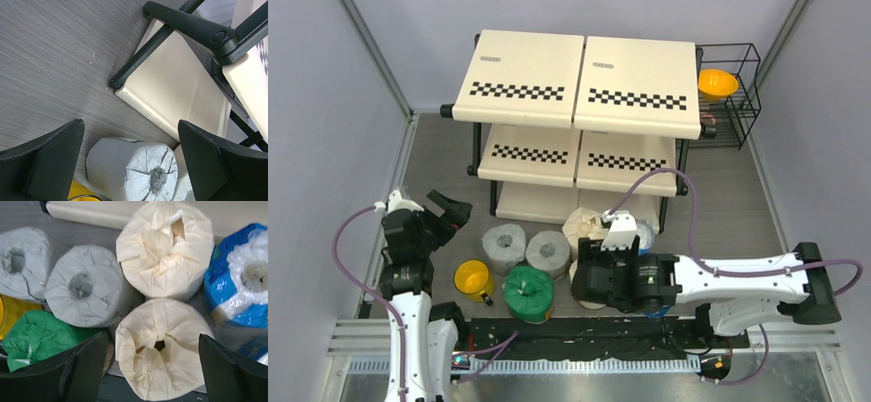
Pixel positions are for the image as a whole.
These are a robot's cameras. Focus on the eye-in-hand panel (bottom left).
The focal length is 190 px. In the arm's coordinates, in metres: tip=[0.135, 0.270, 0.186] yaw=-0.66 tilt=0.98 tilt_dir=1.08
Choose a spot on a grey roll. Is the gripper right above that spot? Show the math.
Grey roll: pixel (19, 261)
Going straight down, the gripper lands at: (165, 338)
Offset right in the picture ~ -0.202 m
Offset up in the picture ~ 0.100 m
Picture right, in the arm's axes = (cos(yaw), sin(yaw)) = (cos(-0.66), sin(-0.66)) = (0.790, -0.613)
Picture up, in the arm's axes = (-sin(yaw), cos(yaw)) = (0.613, 0.790)
Move = offset right * picture right + offset up * picture up = -0.202 * (0.790, -0.613) + 0.100 * (0.613, 0.790) = (-0.098, 0.203) m
Target = tip + move = (0.135, 0.270) + (-0.098, 0.203) = (0.037, 0.473) m
Length of the move = sqrt((-0.098)**2 + 0.203**2) = 0.225 m
Lined up (within 0.02 m)? 0.225 >= 0.02, so no
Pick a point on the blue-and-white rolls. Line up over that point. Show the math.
Blue-and-white rolls: pixel (256, 278)
Going straight down, the gripper lands at: (165, 338)
Offset right in the picture ~ 0.097 m
Offset up in the picture ~ 0.065 m
Picture right, in the arm's axes = (cos(yaw), sin(yaw)) = (cos(-0.66), sin(-0.66)) = (0.790, -0.613)
Picture up, in the arm's axes = (-sin(yaw), cos(yaw)) = (0.613, 0.790)
Move = offset right * picture right + offset up * picture up = 0.097 * (0.790, -0.613) + 0.065 * (0.613, 0.790) = (0.116, -0.008) m
Target = tip + move = (0.135, 0.270) + (0.116, -0.008) = (0.251, 0.262) m
Length of the move = sqrt(0.116**2 + (-0.008)**2) = 0.116 m
Already lined up (within 0.02 m)? 0.116 >= 0.02, so no
